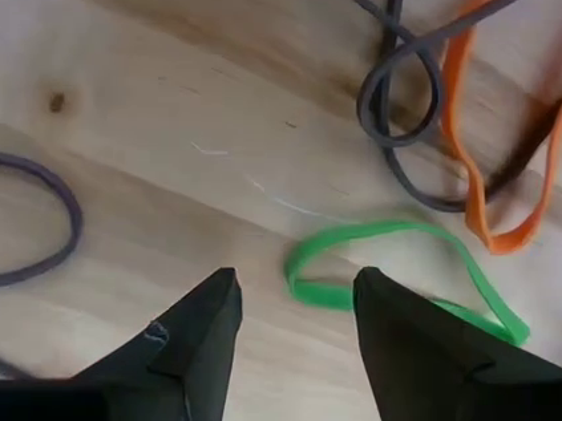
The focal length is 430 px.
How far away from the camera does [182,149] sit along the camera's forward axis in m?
0.103

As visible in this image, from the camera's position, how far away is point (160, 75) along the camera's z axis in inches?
3.71

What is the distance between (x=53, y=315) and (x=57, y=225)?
30mm

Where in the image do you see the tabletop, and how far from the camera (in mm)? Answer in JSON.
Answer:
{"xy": [172, 126], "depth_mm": 100}

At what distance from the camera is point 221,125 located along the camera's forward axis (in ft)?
0.332

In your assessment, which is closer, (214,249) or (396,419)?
(396,419)

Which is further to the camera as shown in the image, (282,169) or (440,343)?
(282,169)

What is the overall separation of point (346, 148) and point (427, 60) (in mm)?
26

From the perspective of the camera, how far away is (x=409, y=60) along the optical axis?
10.0 centimetres

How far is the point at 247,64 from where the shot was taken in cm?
9.6

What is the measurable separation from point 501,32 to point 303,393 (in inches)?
4.74

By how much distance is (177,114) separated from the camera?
9.9cm

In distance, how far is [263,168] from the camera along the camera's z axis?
107 millimetres

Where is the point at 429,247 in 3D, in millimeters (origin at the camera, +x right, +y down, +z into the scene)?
(42, 11, 125)

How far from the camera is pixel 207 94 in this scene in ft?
0.320

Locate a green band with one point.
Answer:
(404, 272)

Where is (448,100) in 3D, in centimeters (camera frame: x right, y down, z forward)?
(3.9, -2.6, 10.4)

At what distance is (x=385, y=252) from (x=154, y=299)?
0.067 metres

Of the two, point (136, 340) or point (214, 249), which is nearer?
point (136, 340)
